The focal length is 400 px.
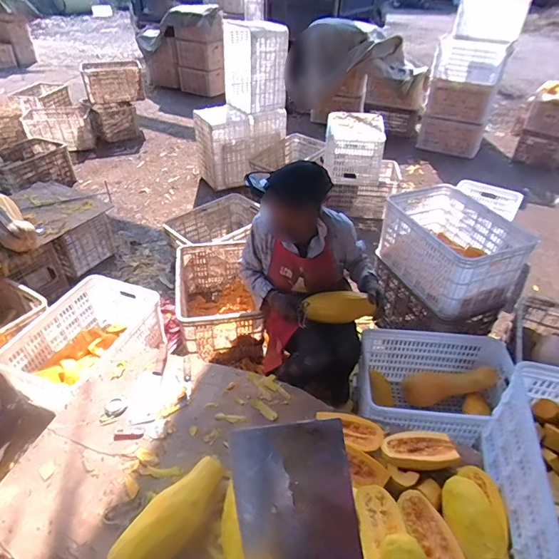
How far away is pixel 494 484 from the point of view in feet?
3.322

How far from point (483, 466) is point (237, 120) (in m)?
2.289

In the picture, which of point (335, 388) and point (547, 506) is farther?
point (335, 388)

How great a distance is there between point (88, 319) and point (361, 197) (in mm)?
1773

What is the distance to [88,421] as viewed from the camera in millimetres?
1163

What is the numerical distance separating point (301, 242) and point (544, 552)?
0.991 metres

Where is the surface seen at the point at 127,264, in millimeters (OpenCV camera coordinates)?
(-848, -81, 2218)

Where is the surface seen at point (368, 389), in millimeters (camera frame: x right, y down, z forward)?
(287, 356, 1286)

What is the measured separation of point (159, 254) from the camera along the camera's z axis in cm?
230.3

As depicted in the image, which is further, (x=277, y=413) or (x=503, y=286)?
(x=503, y=286)

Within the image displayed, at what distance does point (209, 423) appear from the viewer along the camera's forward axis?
1189 millimetres

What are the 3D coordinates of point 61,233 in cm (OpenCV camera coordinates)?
(-103.3, -21.8, 188.7)

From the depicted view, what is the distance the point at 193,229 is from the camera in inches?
89.27

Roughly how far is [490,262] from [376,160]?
3.499 ft

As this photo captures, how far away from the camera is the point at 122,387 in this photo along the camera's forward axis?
126.4 cm

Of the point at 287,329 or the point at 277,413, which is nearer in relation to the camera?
the point at 277,413

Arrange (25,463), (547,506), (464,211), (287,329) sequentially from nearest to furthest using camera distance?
(547,506) → (25,463) → (287,329) → (464,211)

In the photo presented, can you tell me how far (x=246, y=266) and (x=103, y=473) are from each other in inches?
32.38

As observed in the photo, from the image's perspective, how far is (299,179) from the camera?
124.3cm

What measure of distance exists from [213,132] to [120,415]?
74.65 inches

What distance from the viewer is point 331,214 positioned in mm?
1377

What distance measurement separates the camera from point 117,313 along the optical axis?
170.8 cm

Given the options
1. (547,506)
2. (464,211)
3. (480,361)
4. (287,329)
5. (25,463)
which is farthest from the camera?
(464,211)
